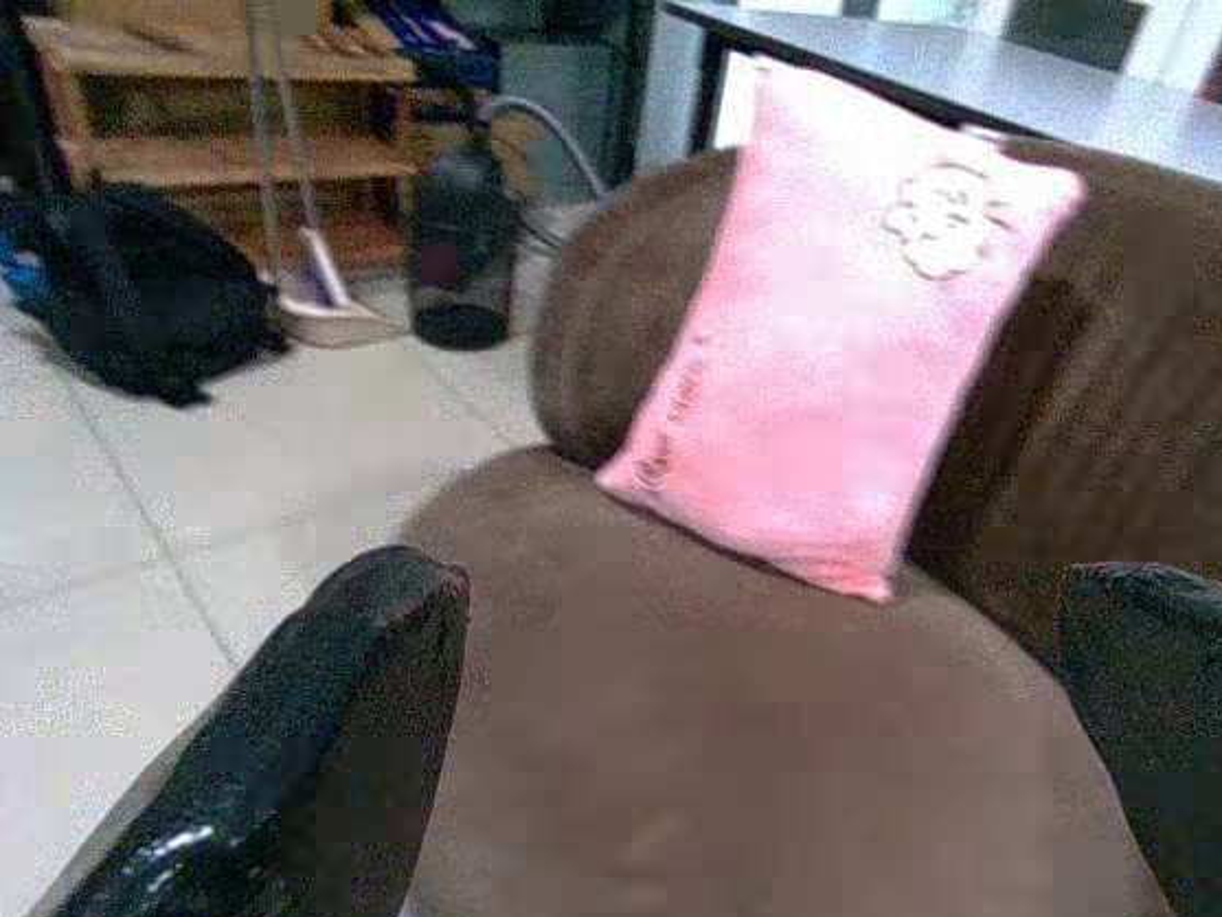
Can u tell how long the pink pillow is about 0.367 m
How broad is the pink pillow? about 0.234 m
